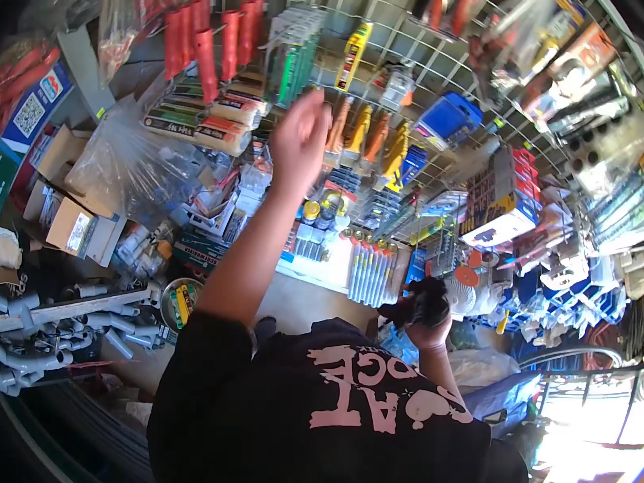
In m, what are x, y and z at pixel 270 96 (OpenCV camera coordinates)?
(-0.104, -0.284, 0.421)

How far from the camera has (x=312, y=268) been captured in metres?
1.214

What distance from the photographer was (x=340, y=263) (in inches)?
46.79

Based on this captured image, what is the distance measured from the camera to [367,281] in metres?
1.205

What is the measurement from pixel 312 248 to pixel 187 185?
0.665 m

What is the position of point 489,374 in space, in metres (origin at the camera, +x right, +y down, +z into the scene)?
(0.997, 0.813, 1.082)

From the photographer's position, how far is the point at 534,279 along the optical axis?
0.872 meters

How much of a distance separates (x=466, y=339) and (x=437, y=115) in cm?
157.8

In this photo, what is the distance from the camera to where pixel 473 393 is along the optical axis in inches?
43.08

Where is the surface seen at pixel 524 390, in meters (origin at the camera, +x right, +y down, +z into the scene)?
(1.302, 0.988, 0.975)

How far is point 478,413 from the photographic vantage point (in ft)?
3.205

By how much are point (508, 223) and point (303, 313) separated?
1313 mm

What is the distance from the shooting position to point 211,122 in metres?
0.428

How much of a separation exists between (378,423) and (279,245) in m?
0.277

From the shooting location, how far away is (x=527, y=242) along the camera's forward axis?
0.497 meters

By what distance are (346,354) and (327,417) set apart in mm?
169

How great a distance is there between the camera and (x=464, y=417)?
218 millimetres
